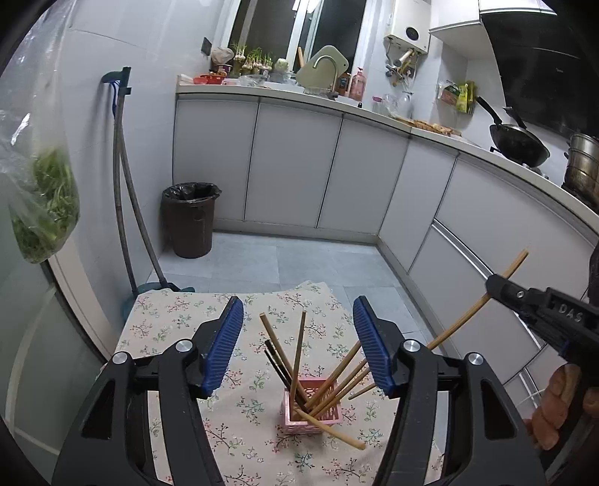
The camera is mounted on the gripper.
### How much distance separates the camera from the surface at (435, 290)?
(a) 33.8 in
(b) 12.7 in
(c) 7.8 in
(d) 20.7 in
(a) 33.8 in

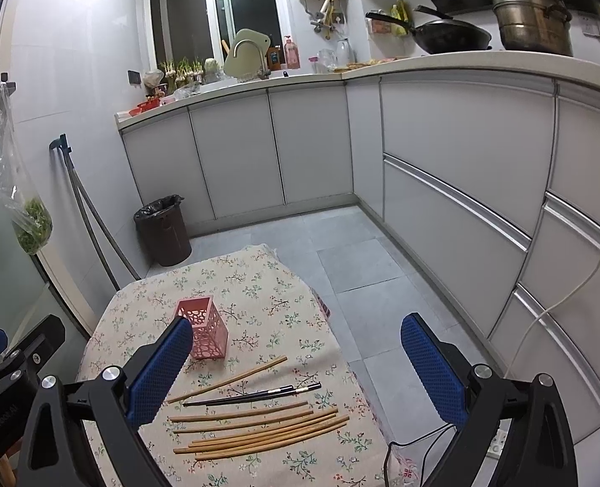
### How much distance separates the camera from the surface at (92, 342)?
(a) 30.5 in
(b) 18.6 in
(b) 18.6 in

